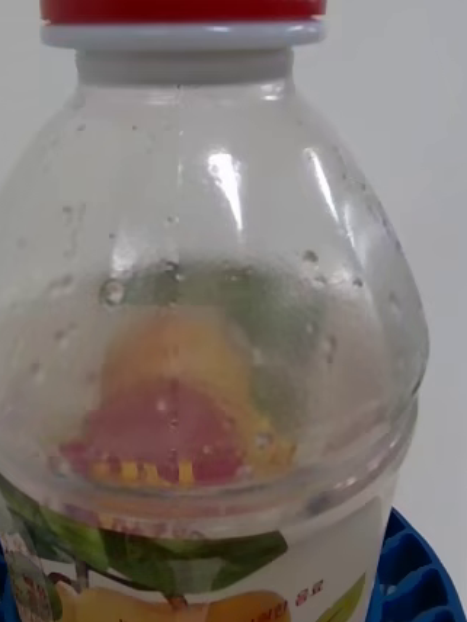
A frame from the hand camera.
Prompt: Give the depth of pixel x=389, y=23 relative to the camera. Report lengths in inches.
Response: The depth is 10.5 inches.

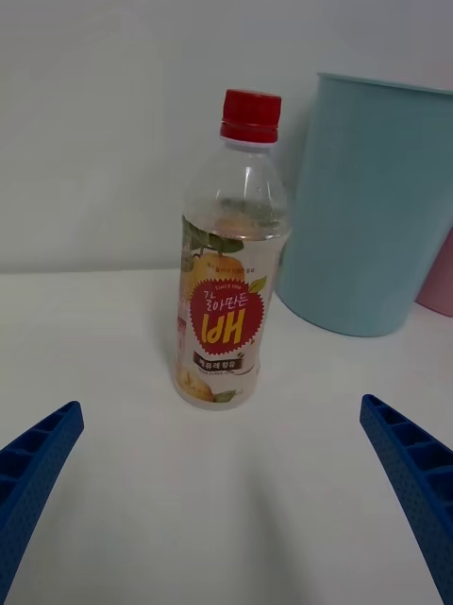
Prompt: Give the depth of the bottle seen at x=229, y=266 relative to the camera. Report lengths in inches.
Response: The depth is 8.5 inches.

